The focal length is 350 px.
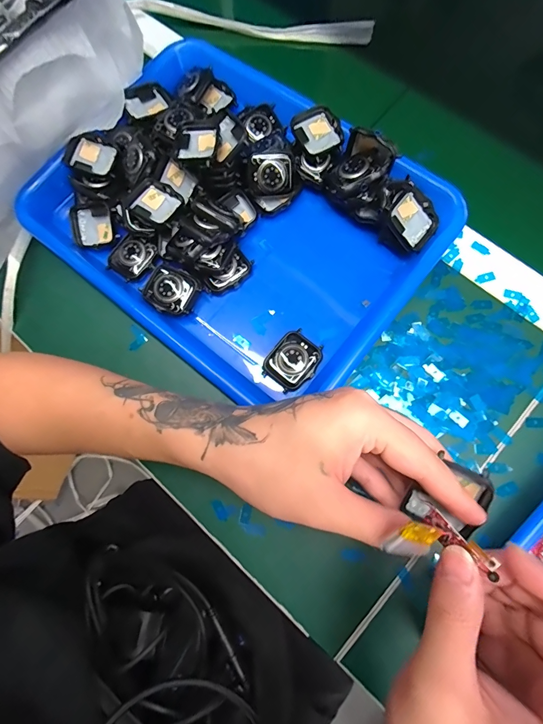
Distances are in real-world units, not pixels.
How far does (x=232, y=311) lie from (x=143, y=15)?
0.372 metres

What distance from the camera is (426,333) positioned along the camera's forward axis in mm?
296

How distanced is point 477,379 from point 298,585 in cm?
21.4

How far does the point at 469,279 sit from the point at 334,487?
0.235 m

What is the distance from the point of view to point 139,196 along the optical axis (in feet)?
1.010

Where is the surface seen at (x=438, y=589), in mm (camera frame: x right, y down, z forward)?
(79, 107, 166)

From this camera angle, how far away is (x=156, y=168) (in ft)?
1.014

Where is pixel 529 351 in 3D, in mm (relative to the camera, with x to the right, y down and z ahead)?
(210, -9, 287)

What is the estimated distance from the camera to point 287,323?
0.998ft

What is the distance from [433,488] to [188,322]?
227mm

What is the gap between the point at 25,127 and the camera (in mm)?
295

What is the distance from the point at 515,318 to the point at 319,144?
22.4 cm

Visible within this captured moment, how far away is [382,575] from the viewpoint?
0.261 meters

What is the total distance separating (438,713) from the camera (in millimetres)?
145

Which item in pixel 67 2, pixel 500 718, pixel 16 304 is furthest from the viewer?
pixel 16 304

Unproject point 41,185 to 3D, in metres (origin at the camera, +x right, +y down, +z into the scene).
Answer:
(-0.213, -0.163, 0.326)

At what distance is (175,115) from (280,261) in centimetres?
15.5

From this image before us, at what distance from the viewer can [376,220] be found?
0.977 feet

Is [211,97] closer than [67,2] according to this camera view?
No

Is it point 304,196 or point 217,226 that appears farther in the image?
point 304,196

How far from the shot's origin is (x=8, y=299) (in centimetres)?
31.7

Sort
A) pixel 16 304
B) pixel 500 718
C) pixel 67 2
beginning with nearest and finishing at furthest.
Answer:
pixel 500 718, pixel 67 2, pixel 16 304

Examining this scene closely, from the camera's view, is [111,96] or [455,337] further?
[111,96]
